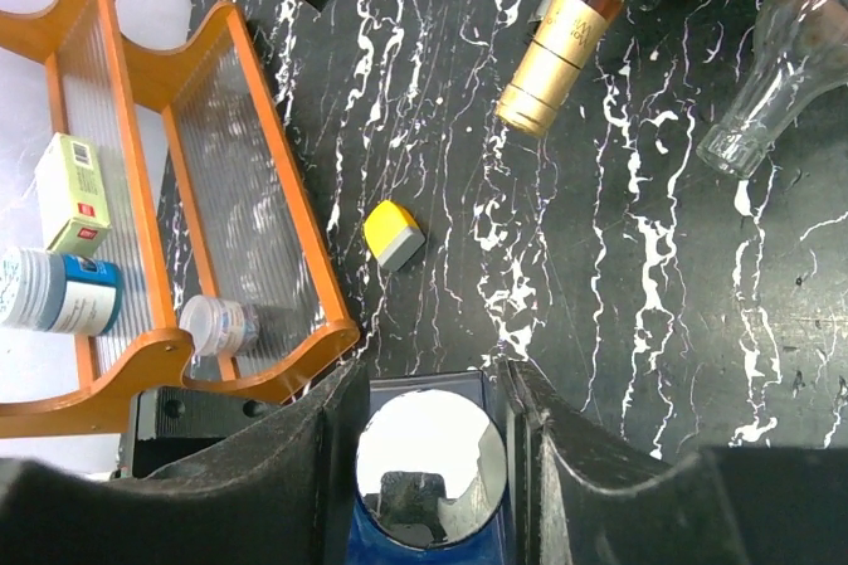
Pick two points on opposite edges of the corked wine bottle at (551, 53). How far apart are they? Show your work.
True size ≈ 2.7 cm
Edges: (531, 41), (579, 70)
Size in the image = √((579 − 531)² + (70 − 41)²) = 56 px
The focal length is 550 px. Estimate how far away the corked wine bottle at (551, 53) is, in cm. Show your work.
Depth = focal length × true size ÷ size in the image = 550 × 2.7 ÷ 56 = 26.5 cm
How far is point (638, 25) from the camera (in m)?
0.384
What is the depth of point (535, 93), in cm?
26.5
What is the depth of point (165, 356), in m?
0.401
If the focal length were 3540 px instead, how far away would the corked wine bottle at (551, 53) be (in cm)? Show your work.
Depth = focal length × true size ÷ size in the image = 3540 × 2.7 ÷ 56 = 170.7 cm
